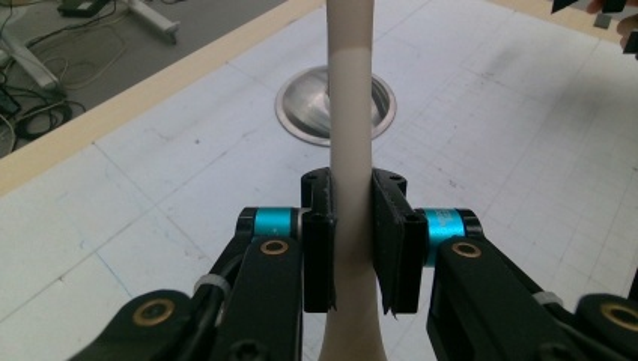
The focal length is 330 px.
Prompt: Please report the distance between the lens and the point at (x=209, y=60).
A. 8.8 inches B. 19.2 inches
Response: B.

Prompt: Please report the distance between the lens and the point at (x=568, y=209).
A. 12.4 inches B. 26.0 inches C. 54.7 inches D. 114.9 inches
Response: A.

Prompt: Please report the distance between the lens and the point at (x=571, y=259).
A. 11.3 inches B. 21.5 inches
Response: A.

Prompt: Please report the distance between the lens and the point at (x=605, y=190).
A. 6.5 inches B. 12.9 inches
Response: B.

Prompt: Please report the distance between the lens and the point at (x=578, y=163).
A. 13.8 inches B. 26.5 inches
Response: A.

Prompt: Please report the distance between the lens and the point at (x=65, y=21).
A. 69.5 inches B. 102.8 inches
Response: A.

